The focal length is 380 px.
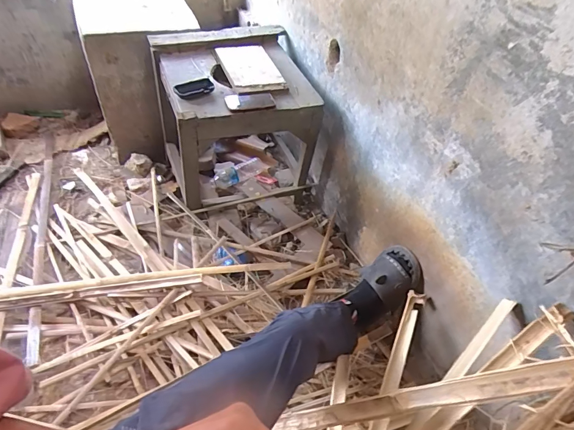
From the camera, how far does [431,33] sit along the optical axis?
0.76m

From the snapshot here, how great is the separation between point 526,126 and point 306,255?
72.6 cm

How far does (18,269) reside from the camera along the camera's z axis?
107.9 cm

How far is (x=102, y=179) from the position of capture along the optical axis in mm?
1378

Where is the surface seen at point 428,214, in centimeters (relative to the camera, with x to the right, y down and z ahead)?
(33.8, -0.2, 89.7)

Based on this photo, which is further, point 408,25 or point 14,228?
point 14,228

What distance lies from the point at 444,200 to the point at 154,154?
1.10 m

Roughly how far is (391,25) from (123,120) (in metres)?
1.02

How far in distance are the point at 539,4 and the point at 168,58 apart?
0.99 meters

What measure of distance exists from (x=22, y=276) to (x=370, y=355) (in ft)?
3.20

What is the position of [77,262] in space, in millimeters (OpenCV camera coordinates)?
(-606, 139, 1105)

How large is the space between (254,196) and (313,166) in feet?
0.81

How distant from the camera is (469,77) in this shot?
2.315 ft

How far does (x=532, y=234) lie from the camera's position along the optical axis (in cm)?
66.9

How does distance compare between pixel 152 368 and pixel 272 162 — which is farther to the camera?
pixel 272 162

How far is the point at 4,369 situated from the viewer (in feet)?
1.25

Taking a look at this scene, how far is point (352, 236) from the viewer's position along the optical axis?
1.27 meters

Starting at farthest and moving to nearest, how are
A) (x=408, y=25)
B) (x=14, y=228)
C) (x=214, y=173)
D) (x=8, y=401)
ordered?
1. (x=214, y=173)
2. (x=14, y=228)
3. (x=408, y=25)
4. (x=8, y=401)

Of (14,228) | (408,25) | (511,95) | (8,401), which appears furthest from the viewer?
(14,228)

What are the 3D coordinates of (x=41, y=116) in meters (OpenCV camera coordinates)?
(-0.990, -0.398, 1.540)

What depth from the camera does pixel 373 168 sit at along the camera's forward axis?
1.05m

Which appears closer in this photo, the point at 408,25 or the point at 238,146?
the point at 408,25

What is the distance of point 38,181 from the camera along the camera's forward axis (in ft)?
4.29
